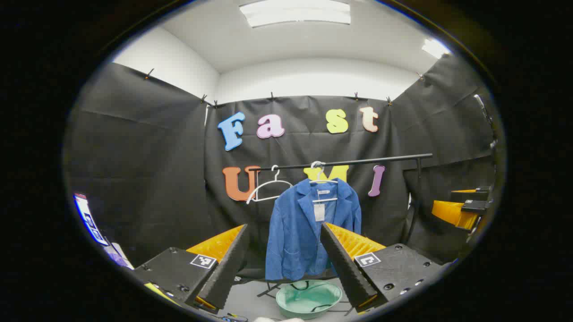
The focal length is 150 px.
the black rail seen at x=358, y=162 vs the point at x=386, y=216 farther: point at x=386, y=216
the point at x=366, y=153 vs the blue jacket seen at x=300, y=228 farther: point at x=366, y=153
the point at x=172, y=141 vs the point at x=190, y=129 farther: point at x=190, y=129
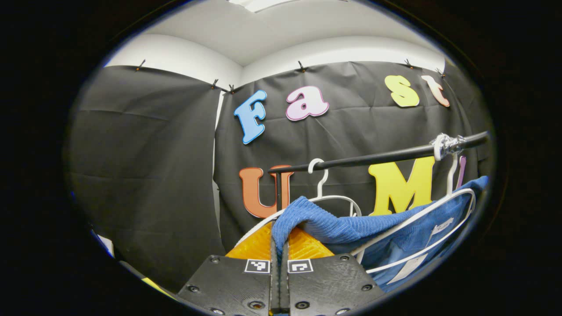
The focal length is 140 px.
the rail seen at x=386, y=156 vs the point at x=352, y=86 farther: point at x=352, y=86
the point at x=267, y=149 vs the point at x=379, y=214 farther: point at x=267, y=149
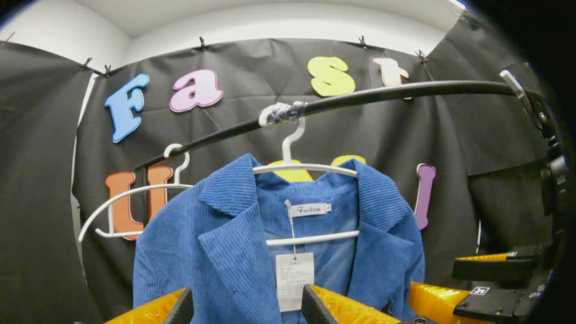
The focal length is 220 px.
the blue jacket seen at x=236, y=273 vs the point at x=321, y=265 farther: point at x=321, y=265
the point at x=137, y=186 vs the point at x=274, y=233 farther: point at x=137, y=186
